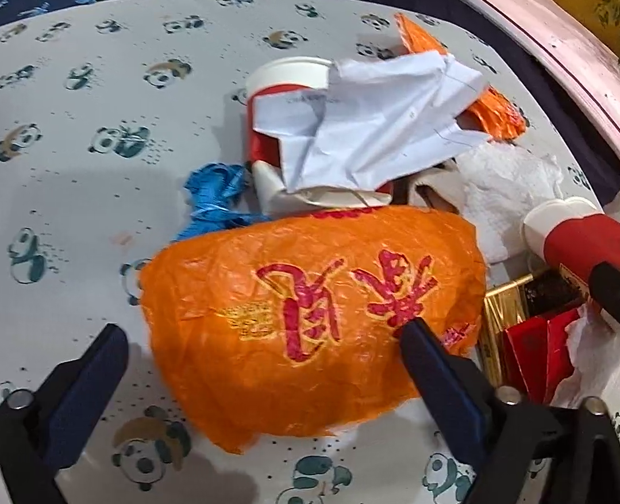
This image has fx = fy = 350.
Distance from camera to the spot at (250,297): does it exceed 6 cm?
Yes.
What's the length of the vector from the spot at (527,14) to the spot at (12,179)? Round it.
Roughly 63 cm.
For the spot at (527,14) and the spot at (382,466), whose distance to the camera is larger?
The spot at (527,14).
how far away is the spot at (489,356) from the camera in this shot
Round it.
Roughly 16 cm.
